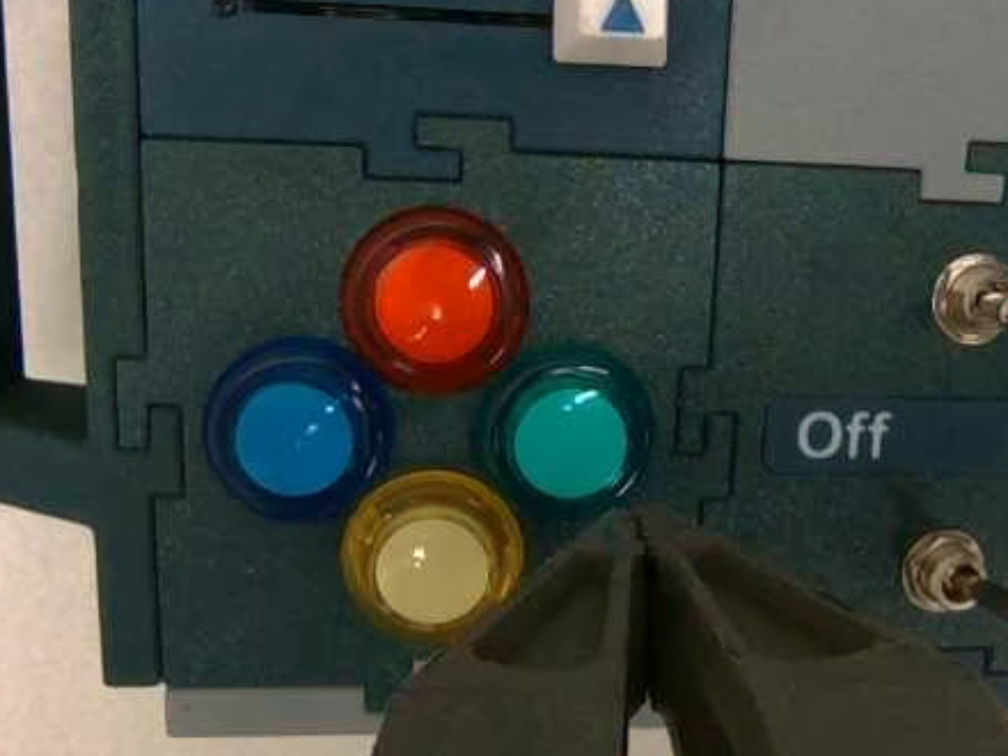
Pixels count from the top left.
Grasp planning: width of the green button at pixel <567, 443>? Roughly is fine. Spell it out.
Twenty-eight millimetres

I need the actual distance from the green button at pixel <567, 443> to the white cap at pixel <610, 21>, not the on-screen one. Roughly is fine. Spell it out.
Seventy millimetres

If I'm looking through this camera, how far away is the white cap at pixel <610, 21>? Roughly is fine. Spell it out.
One hundred fifty-five millimetres

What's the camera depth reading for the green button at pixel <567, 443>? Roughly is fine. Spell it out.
One hundred seventy-two millimetres

